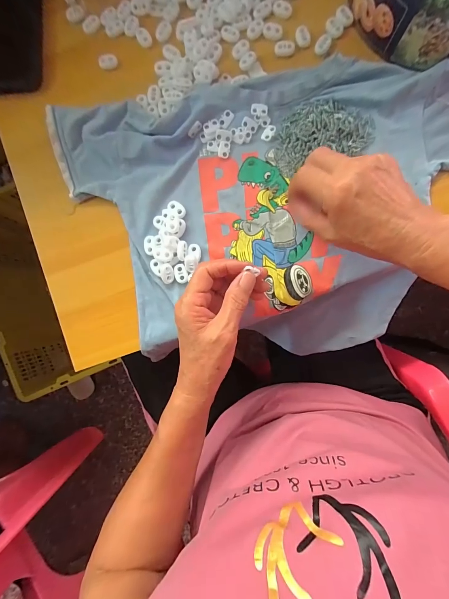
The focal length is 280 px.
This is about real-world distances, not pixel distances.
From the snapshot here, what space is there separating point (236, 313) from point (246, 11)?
1.138ft

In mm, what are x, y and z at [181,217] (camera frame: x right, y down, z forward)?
(-50, -94, 326)

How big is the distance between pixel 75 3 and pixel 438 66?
1.338ft

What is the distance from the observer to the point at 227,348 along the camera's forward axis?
0.841 feet

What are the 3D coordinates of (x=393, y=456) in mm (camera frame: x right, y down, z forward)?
(151, 140, 253)

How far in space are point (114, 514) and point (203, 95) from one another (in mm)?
458

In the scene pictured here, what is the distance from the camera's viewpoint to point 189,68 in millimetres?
325

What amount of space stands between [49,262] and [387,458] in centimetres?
40.8

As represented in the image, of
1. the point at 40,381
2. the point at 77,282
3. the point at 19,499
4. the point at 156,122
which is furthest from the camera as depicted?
the point at 40,381

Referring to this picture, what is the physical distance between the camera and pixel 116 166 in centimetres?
33.6

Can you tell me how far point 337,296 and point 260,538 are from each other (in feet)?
0.866

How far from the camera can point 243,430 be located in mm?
353

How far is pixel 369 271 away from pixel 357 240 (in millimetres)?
73

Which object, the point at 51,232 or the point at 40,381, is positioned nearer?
the point at 51,232

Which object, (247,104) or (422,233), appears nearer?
(422,233)

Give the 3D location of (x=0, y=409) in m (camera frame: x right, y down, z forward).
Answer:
(-0.756, 0.371, 0.958)

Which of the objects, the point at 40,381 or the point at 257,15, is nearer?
the point at 257,15

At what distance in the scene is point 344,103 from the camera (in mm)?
315

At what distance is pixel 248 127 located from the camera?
1.057 feet

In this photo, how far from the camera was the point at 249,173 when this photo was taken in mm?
326

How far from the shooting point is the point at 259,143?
0.325m

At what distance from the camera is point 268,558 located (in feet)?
0.573

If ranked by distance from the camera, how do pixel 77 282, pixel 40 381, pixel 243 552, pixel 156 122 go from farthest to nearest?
pixel 40 381 > pixel 77 282 > pixel 156 122 > pixel 243 552
